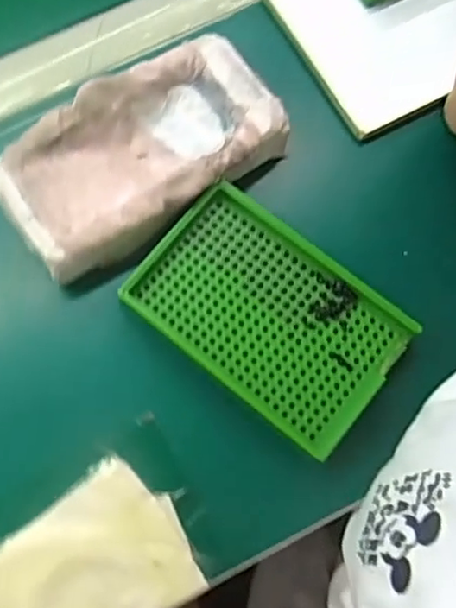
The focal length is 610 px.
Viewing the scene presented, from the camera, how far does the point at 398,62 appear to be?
423 millimetres

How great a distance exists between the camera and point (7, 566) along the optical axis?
0.305 metres

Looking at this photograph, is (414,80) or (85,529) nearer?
(85,529)

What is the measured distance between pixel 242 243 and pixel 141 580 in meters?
0.189

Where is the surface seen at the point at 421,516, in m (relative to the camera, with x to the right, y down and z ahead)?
(0.067, 0.076, 0.235)

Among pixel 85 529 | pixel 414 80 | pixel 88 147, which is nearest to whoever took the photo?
pixel 85 529

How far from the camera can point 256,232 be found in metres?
0.356

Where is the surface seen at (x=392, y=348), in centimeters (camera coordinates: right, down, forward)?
(8.6, 2.4, 34.9)

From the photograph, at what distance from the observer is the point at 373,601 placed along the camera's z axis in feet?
0.783

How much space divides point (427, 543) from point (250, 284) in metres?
0.164

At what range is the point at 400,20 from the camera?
40.5cm

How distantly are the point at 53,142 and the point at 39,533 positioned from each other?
8.45 inches

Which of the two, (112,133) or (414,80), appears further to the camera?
(414,80)

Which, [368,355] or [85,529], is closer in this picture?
[85,529]

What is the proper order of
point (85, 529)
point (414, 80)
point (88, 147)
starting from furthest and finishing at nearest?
point (414, 80) > point (88, 147) > point (85, 529)

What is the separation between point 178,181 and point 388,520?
7.61 inches

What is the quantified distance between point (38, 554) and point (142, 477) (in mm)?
67

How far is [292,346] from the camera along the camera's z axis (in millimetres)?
343

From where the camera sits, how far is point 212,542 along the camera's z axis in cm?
32.4

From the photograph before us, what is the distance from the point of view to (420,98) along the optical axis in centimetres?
44.0

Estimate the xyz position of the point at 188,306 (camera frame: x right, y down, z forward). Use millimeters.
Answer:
(-24, 1, 341)

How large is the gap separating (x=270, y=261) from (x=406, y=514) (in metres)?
0.155

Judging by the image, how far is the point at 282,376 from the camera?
1.112 ft
